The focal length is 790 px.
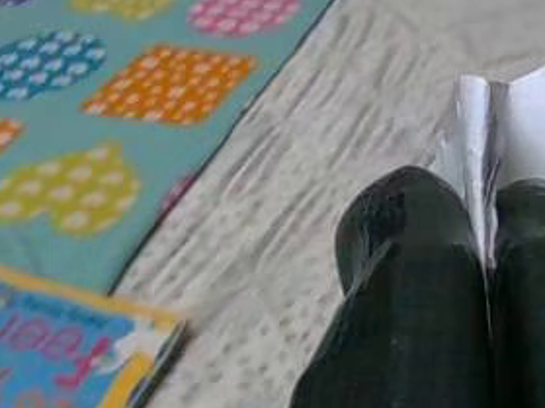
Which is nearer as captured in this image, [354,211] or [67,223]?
[354,211]

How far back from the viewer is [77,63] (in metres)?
0.851

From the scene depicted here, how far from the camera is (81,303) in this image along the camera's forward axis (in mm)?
573

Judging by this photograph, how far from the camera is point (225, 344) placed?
1.778 ft

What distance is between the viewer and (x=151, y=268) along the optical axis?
60.7cm

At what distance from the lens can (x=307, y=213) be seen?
0.629 metres

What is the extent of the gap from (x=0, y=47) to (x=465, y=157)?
2.831 feet

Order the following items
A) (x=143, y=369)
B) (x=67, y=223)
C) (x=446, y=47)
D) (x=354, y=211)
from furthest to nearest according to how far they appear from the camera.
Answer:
(x=446, y=47)
(x=67, y=223)
(x=143, y=369)
(x=354, y=211)

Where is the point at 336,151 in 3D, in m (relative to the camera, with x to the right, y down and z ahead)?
(0.056, -0.045, 0.687)

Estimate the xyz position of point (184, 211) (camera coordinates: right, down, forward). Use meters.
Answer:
(-0.068, 0.006, 0.651)

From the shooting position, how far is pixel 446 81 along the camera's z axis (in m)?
0.753

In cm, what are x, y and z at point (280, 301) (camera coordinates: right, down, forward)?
(0.7, 6.9, 56.3)

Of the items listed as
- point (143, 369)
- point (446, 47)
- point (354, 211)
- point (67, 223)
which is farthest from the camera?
point (446, 47)

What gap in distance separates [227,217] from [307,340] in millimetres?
145

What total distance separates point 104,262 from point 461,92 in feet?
1.741

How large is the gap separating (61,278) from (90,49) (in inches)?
13.52

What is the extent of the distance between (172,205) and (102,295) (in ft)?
0.336

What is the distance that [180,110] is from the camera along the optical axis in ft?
2.509

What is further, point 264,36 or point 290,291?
point 264,36

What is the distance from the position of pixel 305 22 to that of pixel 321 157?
24.7cm

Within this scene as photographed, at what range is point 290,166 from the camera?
67.8 centimetres

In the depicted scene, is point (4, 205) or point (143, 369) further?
point (4, 205)

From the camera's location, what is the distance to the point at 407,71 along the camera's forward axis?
775mm
